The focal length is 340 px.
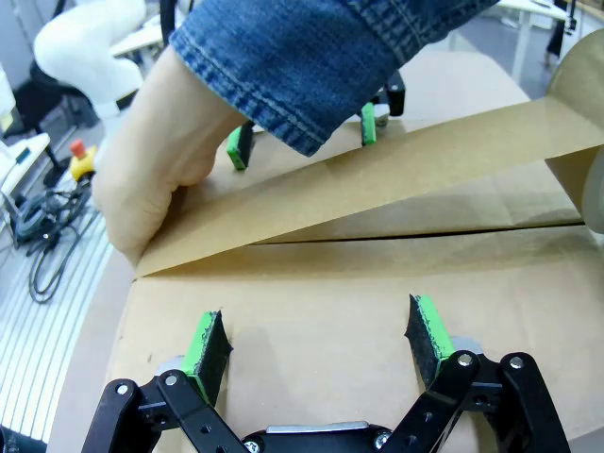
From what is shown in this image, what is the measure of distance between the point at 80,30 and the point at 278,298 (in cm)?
54.9

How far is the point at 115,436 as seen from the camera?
0.072 metres

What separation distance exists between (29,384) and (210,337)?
21.19 inches

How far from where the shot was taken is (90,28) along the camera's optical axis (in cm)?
41.5

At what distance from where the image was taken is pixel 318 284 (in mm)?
167

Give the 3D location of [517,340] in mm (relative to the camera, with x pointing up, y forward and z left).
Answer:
(-48, 129, -96)

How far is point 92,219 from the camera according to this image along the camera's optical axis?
61.5 cm

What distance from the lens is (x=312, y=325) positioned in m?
0.151

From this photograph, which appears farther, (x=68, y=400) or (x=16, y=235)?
(x=16, y=235)

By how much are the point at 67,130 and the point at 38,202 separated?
2706mm

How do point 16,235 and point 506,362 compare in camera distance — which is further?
point 16,235

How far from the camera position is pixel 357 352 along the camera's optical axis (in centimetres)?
14.0

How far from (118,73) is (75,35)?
0.386 ft

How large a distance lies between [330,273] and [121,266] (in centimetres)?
27.4

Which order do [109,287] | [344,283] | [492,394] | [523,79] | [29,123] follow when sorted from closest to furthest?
[492,394] < [344,283] < [109,287] < [29,123] < [523,79]

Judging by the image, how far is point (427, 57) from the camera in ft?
1.971

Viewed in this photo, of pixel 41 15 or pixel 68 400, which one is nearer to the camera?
pixel 68 400

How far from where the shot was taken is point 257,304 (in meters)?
0.163

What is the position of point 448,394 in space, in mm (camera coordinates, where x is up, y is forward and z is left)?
(-42, 78, -38)

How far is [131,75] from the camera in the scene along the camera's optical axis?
20.69 inches

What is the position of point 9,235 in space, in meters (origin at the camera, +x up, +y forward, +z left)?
(-0.005, 0.641, 0.732)

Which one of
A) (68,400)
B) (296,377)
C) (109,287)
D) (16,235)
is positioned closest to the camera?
(296,377)

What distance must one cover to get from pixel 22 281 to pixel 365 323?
73.1 centimetres
